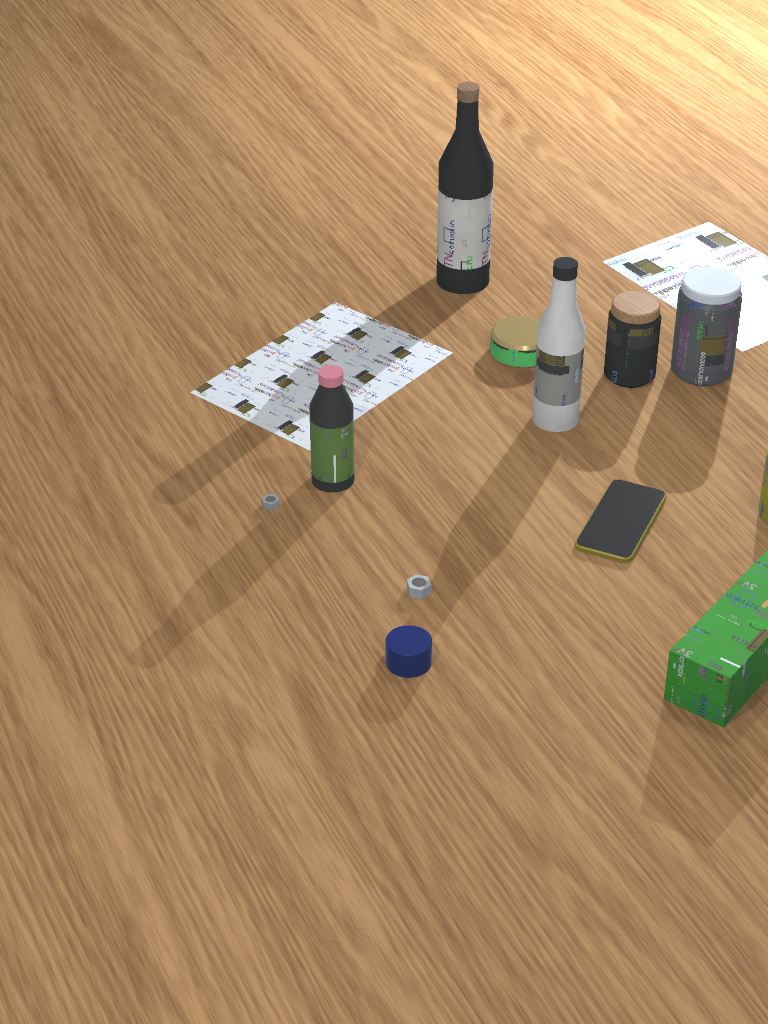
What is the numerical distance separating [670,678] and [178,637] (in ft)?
1.791

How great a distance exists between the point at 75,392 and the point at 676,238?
0.939 meters

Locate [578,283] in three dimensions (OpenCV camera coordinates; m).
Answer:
(0.280, -0.328, 2.779)

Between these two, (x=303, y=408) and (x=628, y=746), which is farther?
(x=303, y=408)

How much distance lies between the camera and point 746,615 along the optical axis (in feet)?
6.834

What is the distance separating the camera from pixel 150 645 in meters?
2.151

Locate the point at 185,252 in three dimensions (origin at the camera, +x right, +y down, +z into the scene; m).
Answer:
(-0.293, -0.382, 2.850)

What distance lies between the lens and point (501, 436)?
247.4 cm

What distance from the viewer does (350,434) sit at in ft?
7.680

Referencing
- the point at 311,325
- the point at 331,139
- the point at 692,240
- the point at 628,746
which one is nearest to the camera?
the point at 628,746

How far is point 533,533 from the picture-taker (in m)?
2.313

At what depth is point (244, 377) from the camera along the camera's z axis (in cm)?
258.3

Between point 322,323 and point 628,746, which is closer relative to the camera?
point 628,746

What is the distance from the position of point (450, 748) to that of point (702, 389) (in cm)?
76.3

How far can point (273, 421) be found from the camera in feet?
8.203

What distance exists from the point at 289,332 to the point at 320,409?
386 mm

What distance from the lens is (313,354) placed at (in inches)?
103.46
